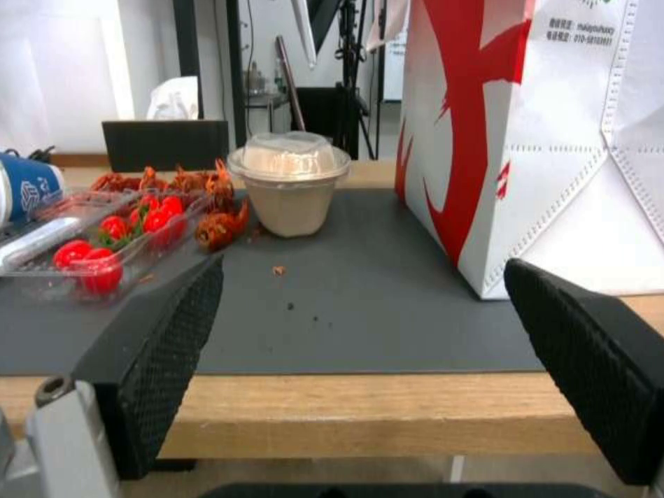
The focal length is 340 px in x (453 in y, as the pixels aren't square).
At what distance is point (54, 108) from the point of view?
0.757 m

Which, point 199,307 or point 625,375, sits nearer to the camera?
point 625,375

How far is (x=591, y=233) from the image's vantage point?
0.271 m

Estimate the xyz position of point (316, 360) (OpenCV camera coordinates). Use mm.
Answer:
(-10, 56, 226)

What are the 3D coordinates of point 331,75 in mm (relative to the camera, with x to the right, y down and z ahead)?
(-4, -1087, 2838)

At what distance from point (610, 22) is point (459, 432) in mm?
235

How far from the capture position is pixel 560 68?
238 millimetres

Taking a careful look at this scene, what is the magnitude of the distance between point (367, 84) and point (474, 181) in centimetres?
254.0

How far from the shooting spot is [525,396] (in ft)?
0.637

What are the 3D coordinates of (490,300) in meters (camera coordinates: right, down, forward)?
(0.132, 0.032, 0.281)

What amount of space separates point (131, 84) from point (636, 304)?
3.092ft

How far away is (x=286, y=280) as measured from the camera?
12.55 inches

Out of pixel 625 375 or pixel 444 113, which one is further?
pixel 444 113

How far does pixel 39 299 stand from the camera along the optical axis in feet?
0.964

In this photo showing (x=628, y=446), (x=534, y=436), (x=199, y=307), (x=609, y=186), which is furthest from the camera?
(x=609, y=186)

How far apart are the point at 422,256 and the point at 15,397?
329mm

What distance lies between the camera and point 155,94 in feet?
2.456

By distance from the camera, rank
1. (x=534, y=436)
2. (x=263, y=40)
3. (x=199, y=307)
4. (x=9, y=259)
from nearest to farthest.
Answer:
(x=199, y=307) → (x=534, y=436) → (x=9, y=259) → (x=263, y=40)

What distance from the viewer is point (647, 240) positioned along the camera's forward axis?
0.276 meters

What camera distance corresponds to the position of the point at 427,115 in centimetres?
37.3

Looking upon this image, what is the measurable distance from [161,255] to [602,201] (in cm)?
40.3

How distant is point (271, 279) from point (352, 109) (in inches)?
87.68

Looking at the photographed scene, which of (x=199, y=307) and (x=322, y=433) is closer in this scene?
(x=199, y=307)
